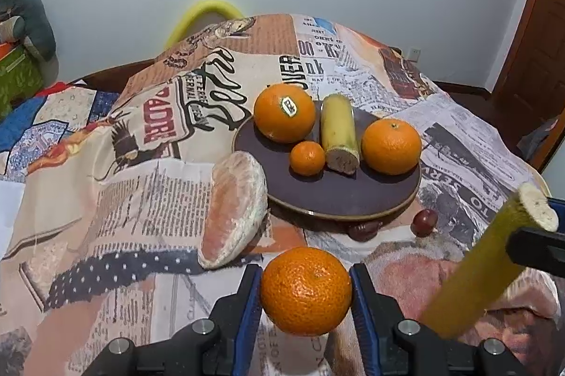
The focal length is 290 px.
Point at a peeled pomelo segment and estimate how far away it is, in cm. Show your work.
Position in the image: (234, 216)
Edges: (208, 207), (264, 217)
Span in the image = sqrt((264 - 208)**2 + (217 - 207)**2) = 57 px
Physical span ~ 4.3 cm
Depth = focal length * physical span / span in the image = 290 * 4.3 / 57 = 21.9 cm
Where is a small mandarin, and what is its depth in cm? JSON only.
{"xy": [306, 297], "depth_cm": 9.6}
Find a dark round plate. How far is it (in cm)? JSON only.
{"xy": [345, 197], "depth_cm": 25.9}
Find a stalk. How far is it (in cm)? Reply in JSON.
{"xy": [481, 272], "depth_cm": 12.8}
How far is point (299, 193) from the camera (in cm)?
25.3
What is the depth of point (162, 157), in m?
0.25
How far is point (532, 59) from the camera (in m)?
1.45
